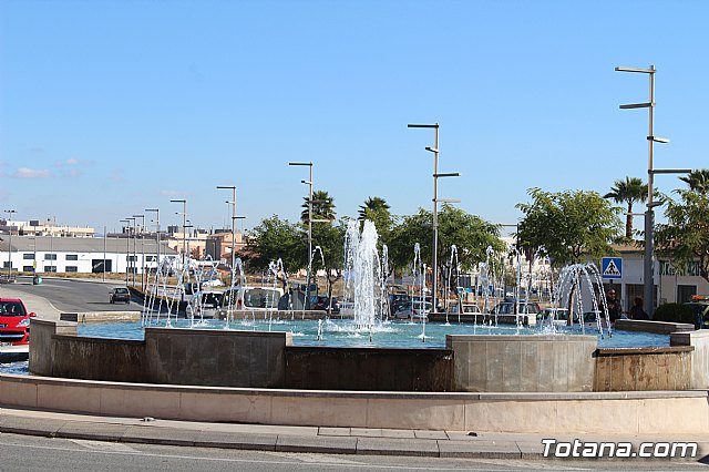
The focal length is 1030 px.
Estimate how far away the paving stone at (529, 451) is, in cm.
1355.5
